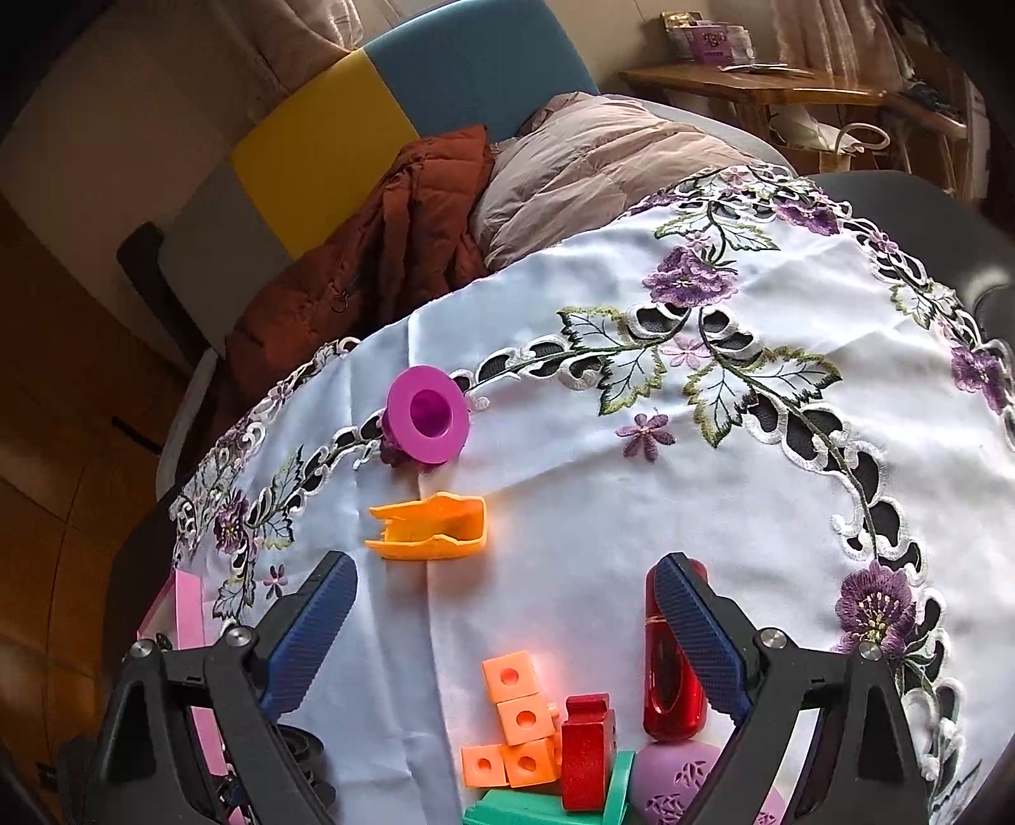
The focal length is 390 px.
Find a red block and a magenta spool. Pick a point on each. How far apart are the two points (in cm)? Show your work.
Red block: at (590, 728), depth ≈ 10.7 cm
Magenta spool: at (424, 419), depth ≈ 22.8 cm
Gap across the image ≈ 13.8 cm
Depth gap = 22.8 - 10.7 = 12.1 cm
Straight-line distance = √(gap across the image² + depth gap²) = √(13.8² + 12.1²) = 18.4 cm
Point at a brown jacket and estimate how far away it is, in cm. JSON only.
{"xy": [406, 250], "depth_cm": 48.3}
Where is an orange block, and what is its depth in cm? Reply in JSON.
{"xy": [509, 674], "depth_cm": 14.1}
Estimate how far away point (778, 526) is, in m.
0.139
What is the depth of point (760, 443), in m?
0.160
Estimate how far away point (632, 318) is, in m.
0.228
